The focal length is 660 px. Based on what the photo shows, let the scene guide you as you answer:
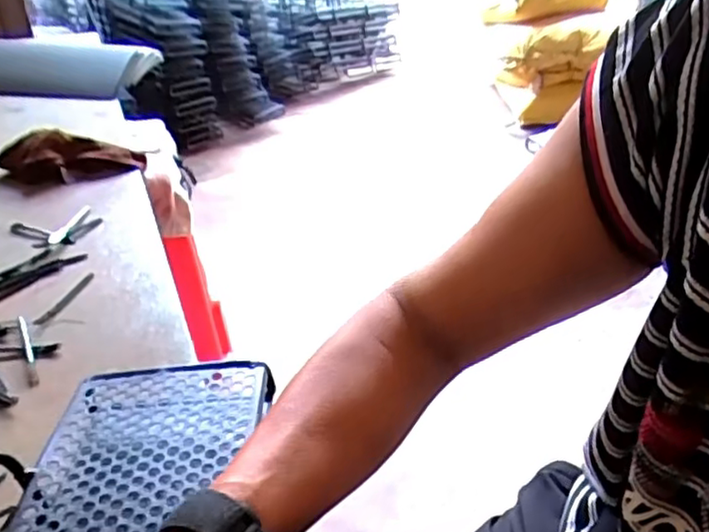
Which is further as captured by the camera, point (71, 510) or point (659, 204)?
point (71, 510)

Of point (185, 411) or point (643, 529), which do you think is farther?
point (185, 411)

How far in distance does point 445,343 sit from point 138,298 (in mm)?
442

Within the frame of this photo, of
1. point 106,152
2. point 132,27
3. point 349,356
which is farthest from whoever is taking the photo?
point 132,27

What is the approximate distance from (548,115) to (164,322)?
7.019 ft

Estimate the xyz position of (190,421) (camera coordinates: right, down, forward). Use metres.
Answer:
(-0.115, 0.110, 0.471)

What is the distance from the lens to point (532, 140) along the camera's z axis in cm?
180.0

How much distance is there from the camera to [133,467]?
44.5 centimetres

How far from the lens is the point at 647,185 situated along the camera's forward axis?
262 millimetres

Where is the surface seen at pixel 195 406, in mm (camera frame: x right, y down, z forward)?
(-114, 101, 484)

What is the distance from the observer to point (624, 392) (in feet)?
1.018

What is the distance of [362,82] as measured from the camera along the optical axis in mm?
2617

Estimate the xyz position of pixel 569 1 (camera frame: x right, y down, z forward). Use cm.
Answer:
(80.4, -98.8, 240.5)

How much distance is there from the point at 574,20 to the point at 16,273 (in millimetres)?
2217

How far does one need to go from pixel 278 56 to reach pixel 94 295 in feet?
5.237

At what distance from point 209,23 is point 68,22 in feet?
1.206

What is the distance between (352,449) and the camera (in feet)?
1.130

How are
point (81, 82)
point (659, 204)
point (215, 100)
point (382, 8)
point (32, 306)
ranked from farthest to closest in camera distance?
point (382, 8), point (215, 100), point (81, 82), point (32, 306), point (659, 204)

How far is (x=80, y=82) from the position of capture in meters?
1.252

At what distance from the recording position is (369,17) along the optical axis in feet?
8.430

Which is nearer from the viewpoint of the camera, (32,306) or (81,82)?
(32,306)

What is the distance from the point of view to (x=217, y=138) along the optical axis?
198.9cm

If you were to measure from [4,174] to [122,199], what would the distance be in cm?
16.5
